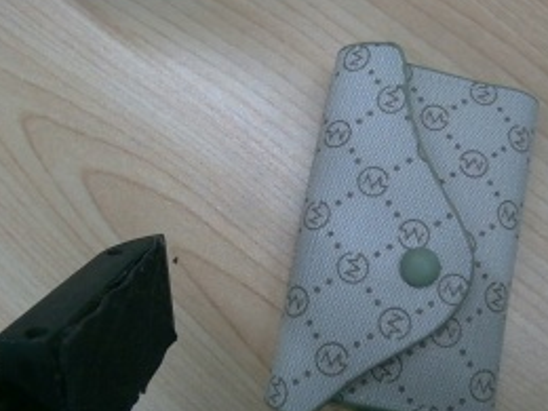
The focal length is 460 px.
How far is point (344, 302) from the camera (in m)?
0.12
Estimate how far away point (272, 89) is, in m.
0.15
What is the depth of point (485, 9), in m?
0.16
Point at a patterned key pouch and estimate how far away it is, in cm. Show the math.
Location: (405, 258)
Endpoints: (299, 224), (514, 256)
Apparent span = √((514 − 299)² + (256 − 224)²) = 217 px
Real span ≈ 6.2 cm
Distance = focal length × real span / apparent span = 460 × 6.2 / 217 = 13.1 cm
